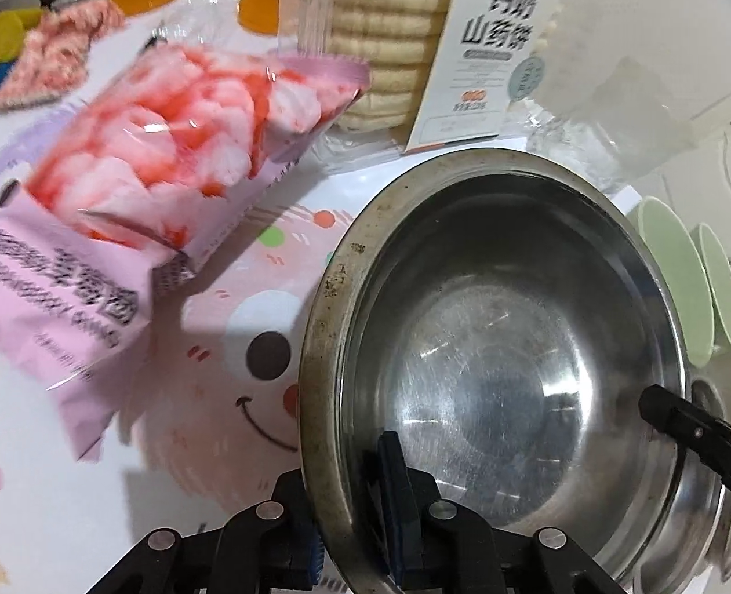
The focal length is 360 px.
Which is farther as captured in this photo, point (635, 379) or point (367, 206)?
point (635, 379)

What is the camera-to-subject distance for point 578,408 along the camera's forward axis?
15.3cm

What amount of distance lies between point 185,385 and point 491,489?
0.143m

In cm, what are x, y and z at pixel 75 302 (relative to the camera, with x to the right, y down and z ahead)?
(-8.6, -0.2, 8.1)

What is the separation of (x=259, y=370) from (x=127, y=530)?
0.102 metres

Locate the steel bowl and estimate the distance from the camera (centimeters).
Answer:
[494,385], 14.9 centimeters

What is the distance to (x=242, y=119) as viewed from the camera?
9.2 centimetres

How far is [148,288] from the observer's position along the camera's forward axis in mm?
89

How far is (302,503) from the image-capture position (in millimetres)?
77

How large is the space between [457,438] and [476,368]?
32 millimetres

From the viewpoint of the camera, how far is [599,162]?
0.609ft

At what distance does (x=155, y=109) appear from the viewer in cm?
8.2

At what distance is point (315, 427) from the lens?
3.17 inches

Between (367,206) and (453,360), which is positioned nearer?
(367,206)

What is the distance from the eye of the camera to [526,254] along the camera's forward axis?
148mm

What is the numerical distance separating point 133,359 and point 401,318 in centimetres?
9.6

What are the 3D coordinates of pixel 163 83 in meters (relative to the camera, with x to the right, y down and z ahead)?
(-0.063, -0.072, 0.086)

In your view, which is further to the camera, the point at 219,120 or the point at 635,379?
the point at 635,379

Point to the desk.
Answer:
(65, 524)
